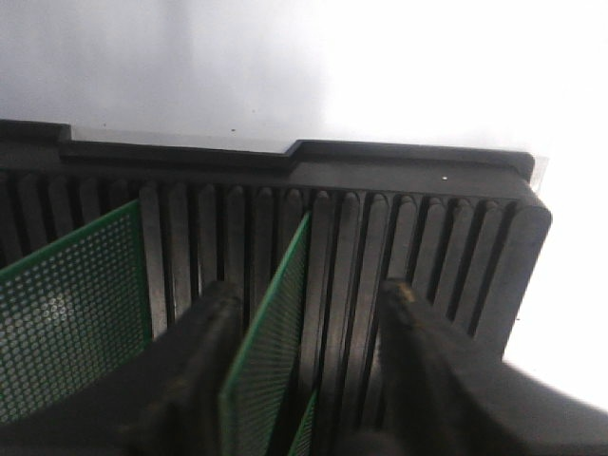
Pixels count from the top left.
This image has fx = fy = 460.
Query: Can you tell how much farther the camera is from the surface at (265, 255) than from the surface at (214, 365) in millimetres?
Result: 72 mm
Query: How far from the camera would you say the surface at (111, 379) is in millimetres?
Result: 77 mm
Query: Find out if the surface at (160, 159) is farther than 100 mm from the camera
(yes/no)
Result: Yes
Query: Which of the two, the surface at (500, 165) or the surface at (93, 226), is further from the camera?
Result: The surface at (500, 165)
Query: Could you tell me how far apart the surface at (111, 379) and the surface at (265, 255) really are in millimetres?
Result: 84 mm
